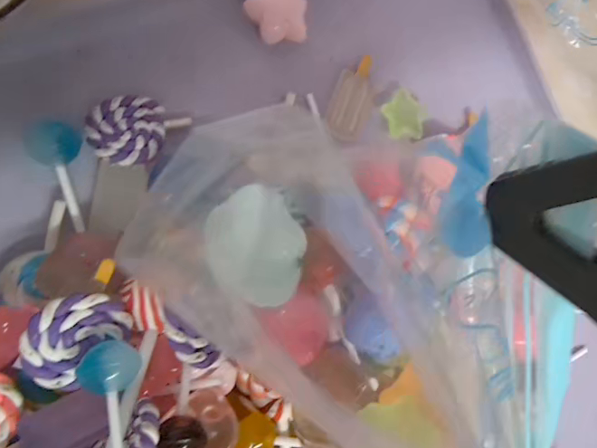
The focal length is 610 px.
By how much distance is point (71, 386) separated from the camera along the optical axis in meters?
0.21

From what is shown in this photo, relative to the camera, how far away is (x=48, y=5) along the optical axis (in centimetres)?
24.7

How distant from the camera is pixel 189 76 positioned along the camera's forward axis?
25.5 cm

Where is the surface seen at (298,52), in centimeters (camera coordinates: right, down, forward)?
(0.2, -6.7, 26.6)

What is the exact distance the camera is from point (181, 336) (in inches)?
8.77

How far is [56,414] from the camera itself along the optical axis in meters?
0.21

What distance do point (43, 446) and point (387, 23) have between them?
19.1cm

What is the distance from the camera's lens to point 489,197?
0.480 ft

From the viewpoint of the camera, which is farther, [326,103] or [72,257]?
[326,103]

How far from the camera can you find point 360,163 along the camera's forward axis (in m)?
0.26

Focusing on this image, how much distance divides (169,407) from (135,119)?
3.70 inches

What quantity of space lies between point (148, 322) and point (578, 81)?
0.23 metres

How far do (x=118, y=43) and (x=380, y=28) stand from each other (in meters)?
0.10

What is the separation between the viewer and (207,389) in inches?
8.74

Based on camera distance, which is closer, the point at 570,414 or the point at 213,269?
the point at 213,269

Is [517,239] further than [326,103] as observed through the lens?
No

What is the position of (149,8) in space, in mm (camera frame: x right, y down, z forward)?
(-50, -75, 255)

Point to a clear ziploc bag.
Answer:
(325,262)
